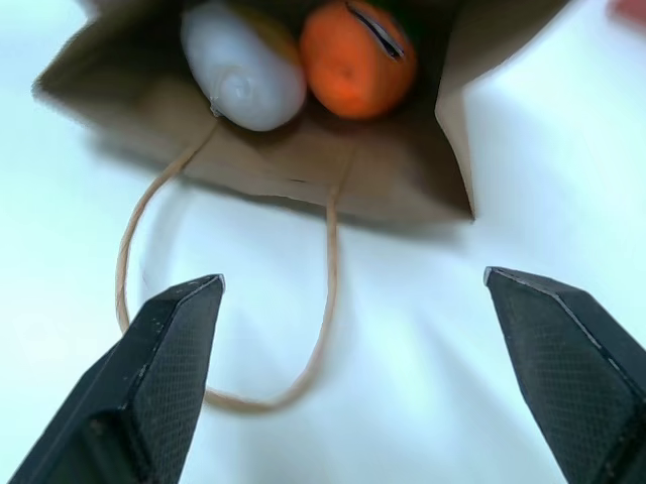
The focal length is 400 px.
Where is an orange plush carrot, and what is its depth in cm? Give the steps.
Pixel: (359, 59)
Opposite edges: (306, 71), (411, 44)
Apparent size = sqrt((411 - 306)**2 + (71 - 44)**2) = 108 px
Physical size ~ 5.5 cm
Distance = focal length * physical size / apparent size = 400 * 5.5 / 108 = 20.4 cm
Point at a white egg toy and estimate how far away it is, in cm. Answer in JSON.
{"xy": [243, 59], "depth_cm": 18.1}
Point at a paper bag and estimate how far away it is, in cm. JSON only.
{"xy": [420, 182], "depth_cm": 19.8}
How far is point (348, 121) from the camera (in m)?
0.217
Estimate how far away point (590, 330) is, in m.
0.065
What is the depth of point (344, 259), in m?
0.188
